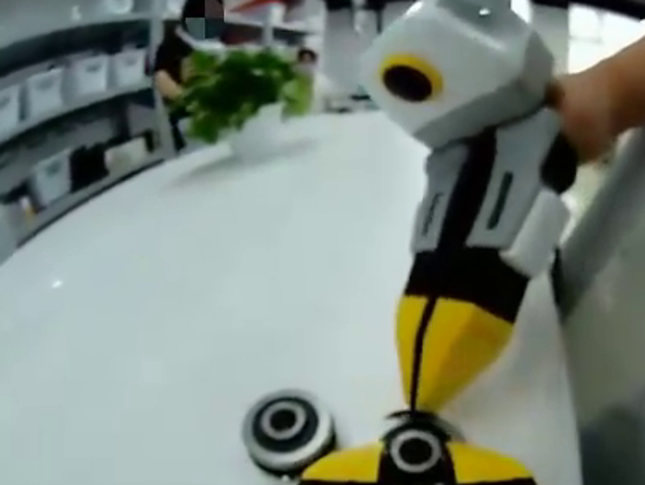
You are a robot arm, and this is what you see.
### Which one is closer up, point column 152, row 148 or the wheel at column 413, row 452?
The wheel at column 413, row 452.

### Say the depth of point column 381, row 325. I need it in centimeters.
21.2 cm.

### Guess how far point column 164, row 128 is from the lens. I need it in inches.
83.3 in.

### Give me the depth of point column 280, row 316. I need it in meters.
0.240 m.

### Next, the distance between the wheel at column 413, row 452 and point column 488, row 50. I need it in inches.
6.1 in.

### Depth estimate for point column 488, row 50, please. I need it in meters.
0.101 m.

